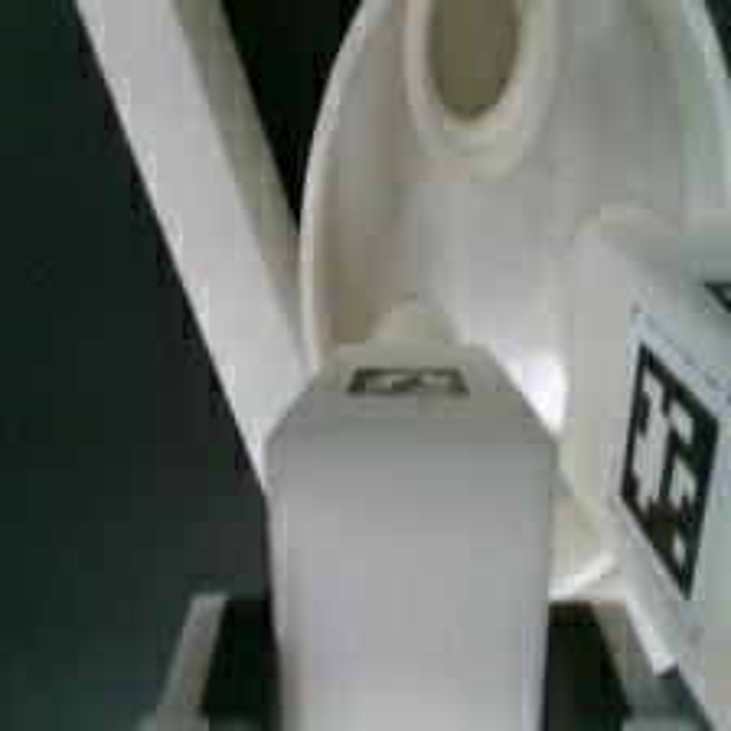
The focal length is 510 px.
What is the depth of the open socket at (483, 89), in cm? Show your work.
Actual span ≈ 3.5 cm
Opposite edges: (409, 89), (549, 89)
Apparent span = 549 − 409 = 140 px
Depth = focal length × actual span ÷ apparent span = 510 × 3.5 ÷ 140 = 12.8 cm
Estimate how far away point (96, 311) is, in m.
0.168
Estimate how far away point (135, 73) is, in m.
0.122
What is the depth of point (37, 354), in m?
0.174
